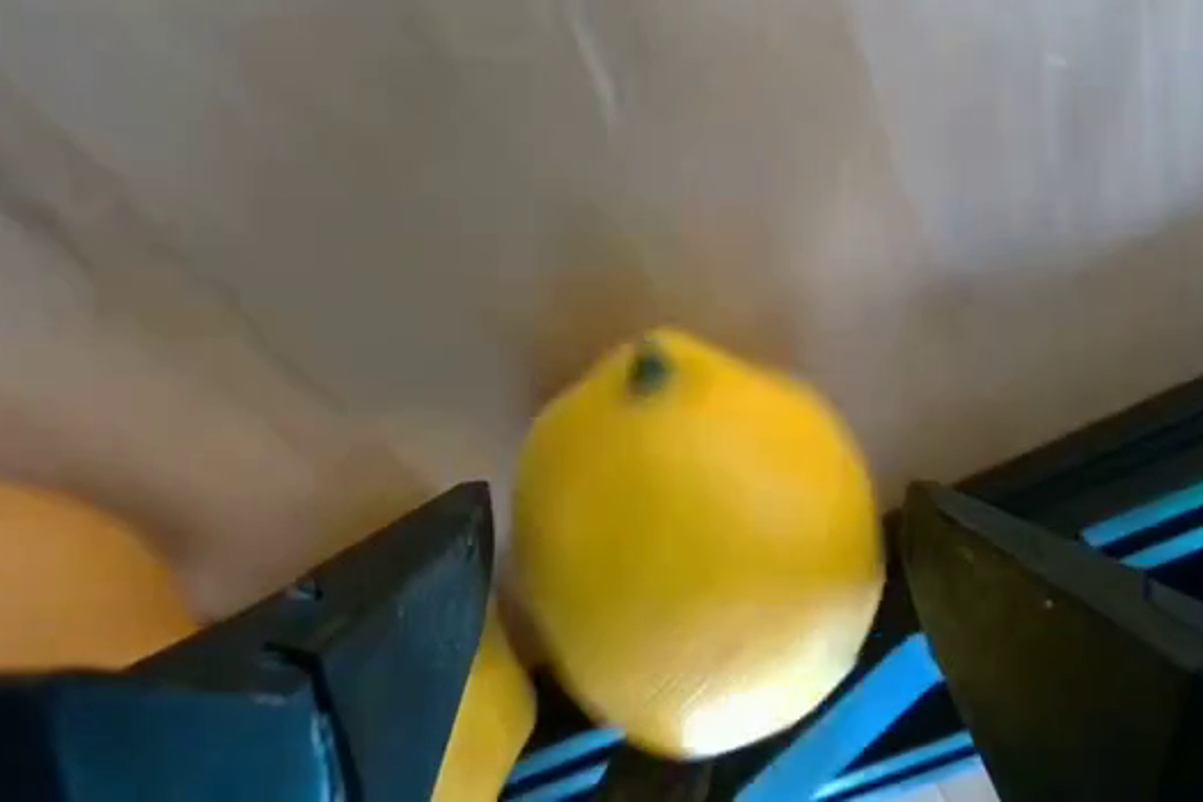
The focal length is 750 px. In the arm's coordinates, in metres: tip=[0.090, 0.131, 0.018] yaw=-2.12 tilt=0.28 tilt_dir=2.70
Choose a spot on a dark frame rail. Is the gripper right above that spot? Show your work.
Dark frame rail: at (1194, 457)
Spot straight below the gripper: (716, 513)
Error right in the picture ≈ 0.084 m
Error up in the picture ≈ -0.005 m (measured parallel to the ground, though from here the point appears above the landing spot)
Picture right, in the arm's axes = (cos(yaw), sin(yaw)) = (cos(-2.12), sin(-2.12)) = (-0.522, -0.853)
Picture up, in the arm's axes = (-sin(yaw), cos(yaw)) = (0.853, -0.522)
Move = error right * picture right + error up * picture up = 0.084 * (-0.522, -0.853) + (-0.005) * (0.853, -0.522) = (-0.048, -0.069) m
Target = tip + move = (0.090, 0.131) + (-0.048, -0.069) = (0.042, 0.062) m
Length of the move = sqrt((-0.048)^2 + (-0.069)^2) = 0.084 m
Lined up (within 0.02 m)? 0.084 >= 0.02, so no
